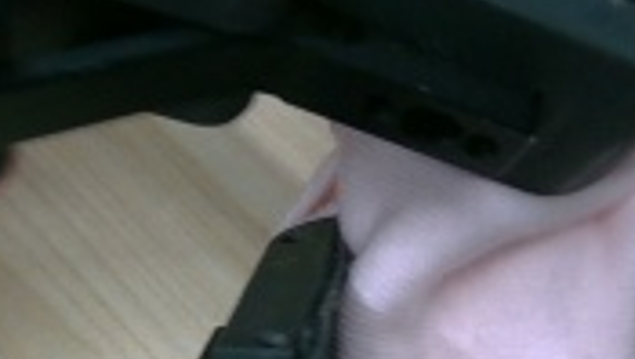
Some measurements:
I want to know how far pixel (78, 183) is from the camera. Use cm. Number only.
14.3
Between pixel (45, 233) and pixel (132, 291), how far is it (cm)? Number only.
2.1
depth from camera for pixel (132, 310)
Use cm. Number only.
13.1
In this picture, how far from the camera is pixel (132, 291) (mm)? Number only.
132
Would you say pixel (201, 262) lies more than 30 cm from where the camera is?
no
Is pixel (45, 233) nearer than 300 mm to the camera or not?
yes
